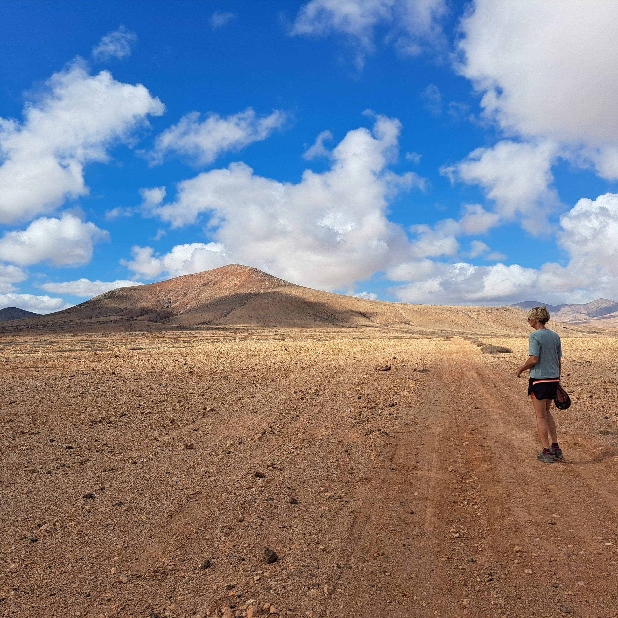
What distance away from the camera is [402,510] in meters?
4.67

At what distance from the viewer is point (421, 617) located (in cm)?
303

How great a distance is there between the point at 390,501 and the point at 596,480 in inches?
109

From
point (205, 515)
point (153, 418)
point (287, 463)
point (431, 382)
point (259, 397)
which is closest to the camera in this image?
point (205, 515)

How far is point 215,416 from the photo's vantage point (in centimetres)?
932

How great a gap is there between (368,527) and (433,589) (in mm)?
1014

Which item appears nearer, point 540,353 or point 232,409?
point 540,353

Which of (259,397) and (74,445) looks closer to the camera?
(74,445)

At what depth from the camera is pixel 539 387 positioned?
640 centimetres

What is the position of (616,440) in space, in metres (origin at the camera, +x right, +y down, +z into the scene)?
(5.13, 2.20, 7.04)

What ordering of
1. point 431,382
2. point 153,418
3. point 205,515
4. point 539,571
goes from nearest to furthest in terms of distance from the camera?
point 539,571, point 205,515, point 153,418, point 431,382

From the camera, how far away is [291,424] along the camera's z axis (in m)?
8.45

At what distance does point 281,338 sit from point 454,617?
4127 cm

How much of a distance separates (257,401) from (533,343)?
6.61 metres

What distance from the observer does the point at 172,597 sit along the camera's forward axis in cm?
326

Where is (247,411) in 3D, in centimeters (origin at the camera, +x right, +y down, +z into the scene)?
(-140, 235, 962)

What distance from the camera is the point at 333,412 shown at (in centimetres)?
944

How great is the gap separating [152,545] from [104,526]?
77 cm

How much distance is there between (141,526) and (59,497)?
4.98 feet

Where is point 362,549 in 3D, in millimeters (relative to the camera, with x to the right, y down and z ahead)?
(498, 2215, 3893)

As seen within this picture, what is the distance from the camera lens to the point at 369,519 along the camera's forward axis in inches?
175

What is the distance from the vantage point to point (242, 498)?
502 centimetres

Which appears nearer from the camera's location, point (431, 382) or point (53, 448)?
point (53, 448)
